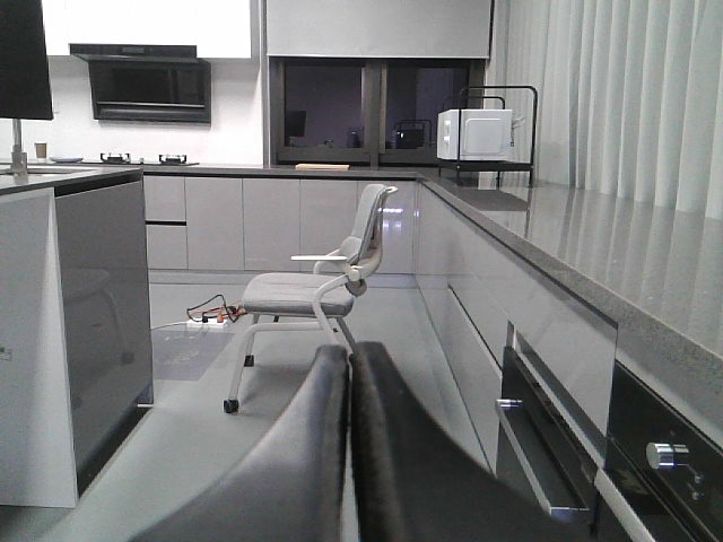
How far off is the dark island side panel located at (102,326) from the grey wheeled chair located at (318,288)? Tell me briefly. My estimate is 77 cm.
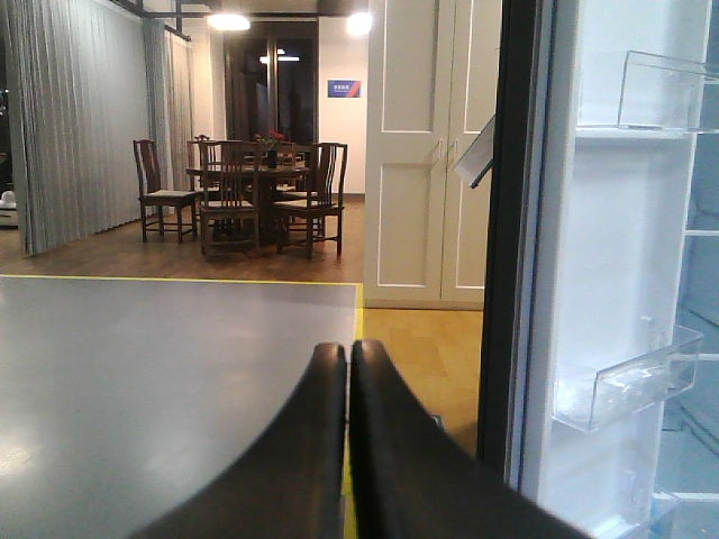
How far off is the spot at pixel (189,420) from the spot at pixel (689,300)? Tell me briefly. My estimate is 171 cm.
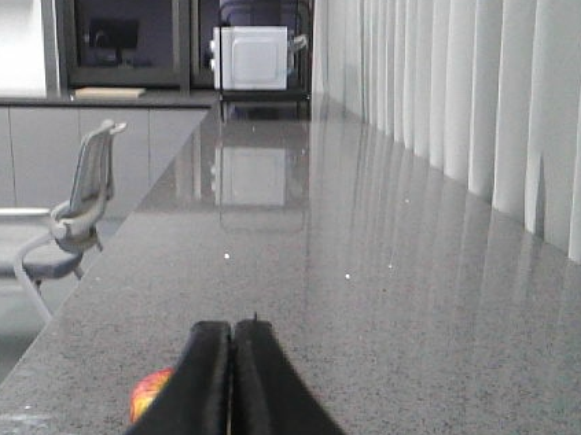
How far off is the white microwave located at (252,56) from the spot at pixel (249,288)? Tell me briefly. My estimate is 211 cm.
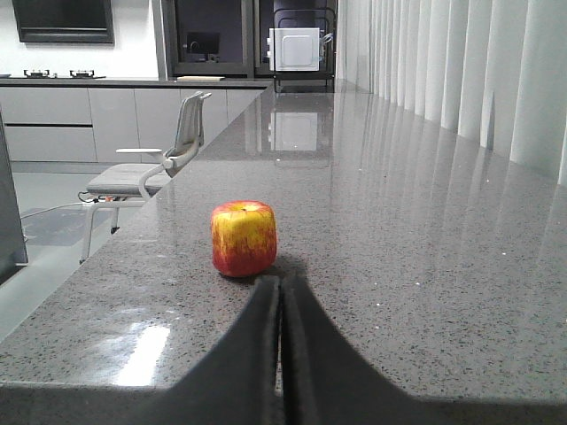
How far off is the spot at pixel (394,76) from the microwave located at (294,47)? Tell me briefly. My estimate is 94 cm.
